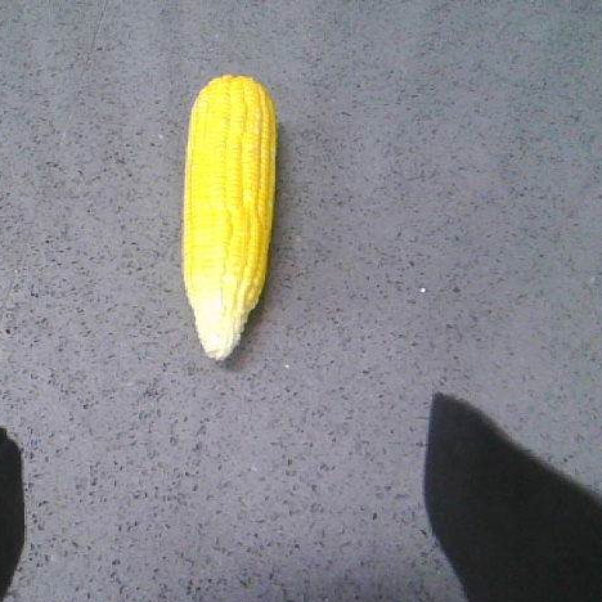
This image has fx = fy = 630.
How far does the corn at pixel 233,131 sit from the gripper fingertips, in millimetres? About 259 millimeters straight-line.
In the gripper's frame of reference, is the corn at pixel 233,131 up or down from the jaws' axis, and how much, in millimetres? It's 32 millimeters up in the gripper's frame.
